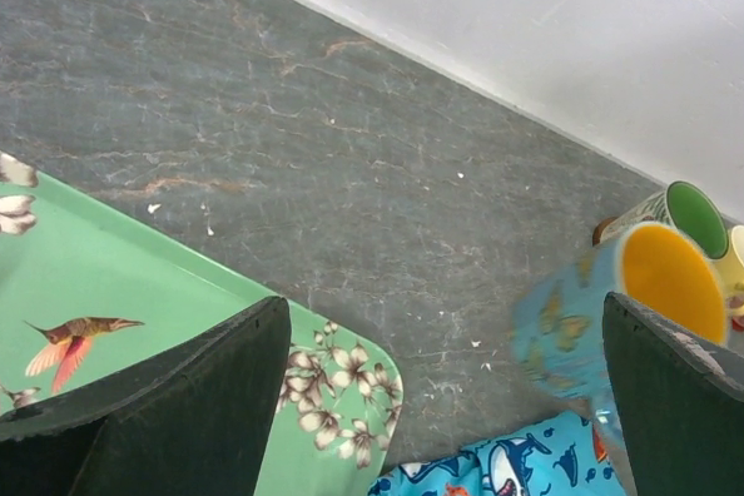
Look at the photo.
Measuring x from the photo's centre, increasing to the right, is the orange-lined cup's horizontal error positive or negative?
Positive
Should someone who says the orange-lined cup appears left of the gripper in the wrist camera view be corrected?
Yes
